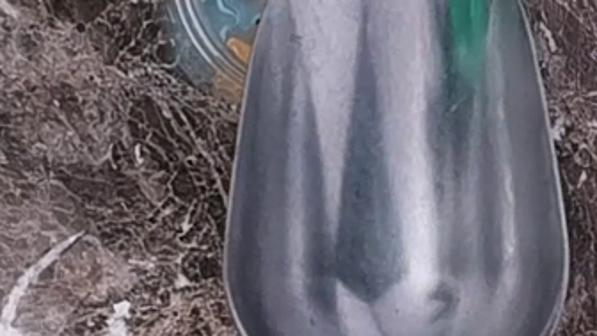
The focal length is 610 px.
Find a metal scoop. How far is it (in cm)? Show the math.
Location: (395, 267)
Edges: (225, 278), (566, 235)
Size in pixels = √((566 − 225)² + (278 − 235)²) = 344 px
Actual size ≈ 5.6 cm
Depth = focal length × actual size / size in pixels = 610 × 5.6 / 344 = 9.9 cm
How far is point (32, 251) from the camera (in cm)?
18.8
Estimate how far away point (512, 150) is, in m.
0.106
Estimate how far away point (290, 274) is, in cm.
9.4
